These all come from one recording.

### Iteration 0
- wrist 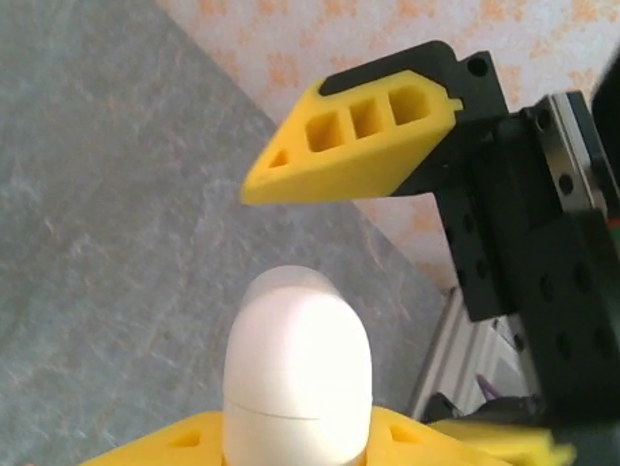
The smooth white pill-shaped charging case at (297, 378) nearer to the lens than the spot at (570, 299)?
yes
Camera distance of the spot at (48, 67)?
About 51.8 cm from the camera.
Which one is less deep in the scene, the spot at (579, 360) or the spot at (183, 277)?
The spot at (579, 360), by the look of it.

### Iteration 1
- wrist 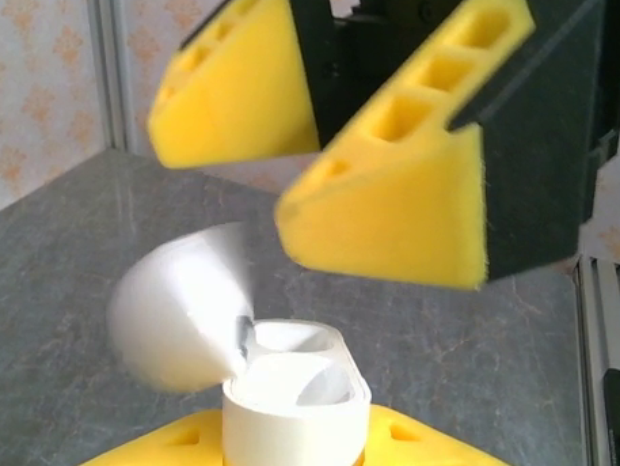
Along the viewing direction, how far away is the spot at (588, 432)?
I'd say 48.1 cm.
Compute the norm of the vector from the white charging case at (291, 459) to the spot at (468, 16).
Roughly 8.7 cm in a straight line.
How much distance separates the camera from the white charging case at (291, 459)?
About 6.7 cm.
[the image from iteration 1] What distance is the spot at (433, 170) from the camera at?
About 9.1 cm.

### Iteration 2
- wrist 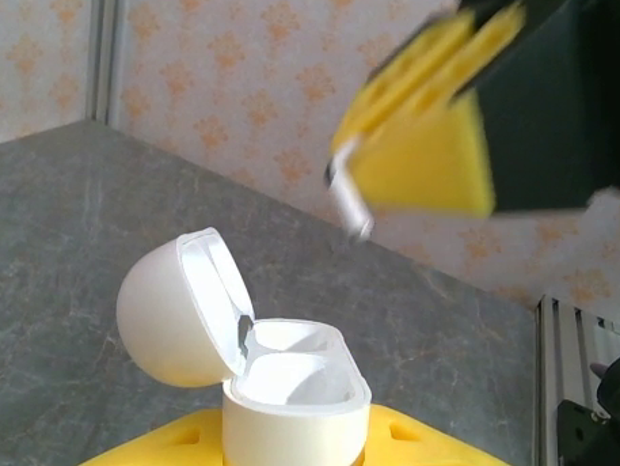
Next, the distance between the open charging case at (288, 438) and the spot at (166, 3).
Around 80.7 cm, point to point.
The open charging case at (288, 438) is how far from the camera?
Roughly 6.6 cm from the viewpoint.
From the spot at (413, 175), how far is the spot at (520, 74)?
About 3.6 cm apart.
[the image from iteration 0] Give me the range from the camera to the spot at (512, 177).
Close to 16.4 cm.
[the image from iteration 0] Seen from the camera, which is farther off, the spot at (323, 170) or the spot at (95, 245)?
Looks like the spot at (95, 245).

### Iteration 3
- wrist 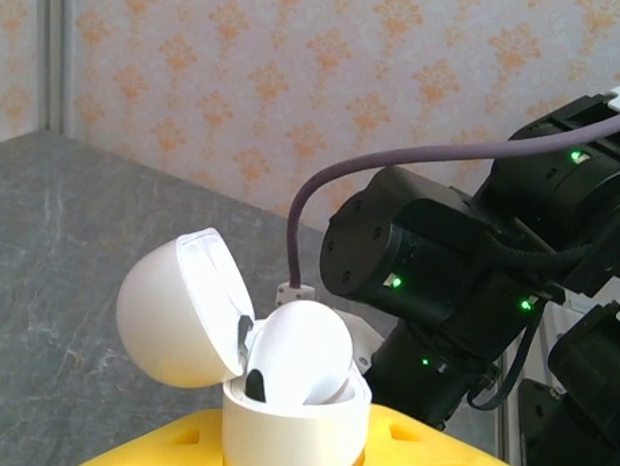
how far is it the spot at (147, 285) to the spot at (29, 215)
roughly 60.4 cm
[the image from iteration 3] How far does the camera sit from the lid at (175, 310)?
It's about 6.6 cm away.
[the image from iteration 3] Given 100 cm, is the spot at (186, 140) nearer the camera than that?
yes
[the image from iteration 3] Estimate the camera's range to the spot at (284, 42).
Its depth is about 70.0 cm.
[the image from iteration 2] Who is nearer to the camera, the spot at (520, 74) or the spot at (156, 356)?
I'd say the spot at (156, 356).
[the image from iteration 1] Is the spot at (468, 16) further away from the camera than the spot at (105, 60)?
no
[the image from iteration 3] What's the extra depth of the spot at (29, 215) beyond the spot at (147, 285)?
52.3 cm.
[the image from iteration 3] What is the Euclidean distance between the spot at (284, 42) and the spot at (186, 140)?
Best guess: 21.3 cm.
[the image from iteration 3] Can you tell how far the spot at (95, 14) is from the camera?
Roughly 76.0 cm.
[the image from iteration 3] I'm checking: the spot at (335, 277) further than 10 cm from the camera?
yes
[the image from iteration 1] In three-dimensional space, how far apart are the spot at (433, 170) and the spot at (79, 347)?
48.8 cm or so.
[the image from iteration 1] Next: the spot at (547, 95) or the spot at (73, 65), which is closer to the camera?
The spot at (547, 95) is closer to the camera.
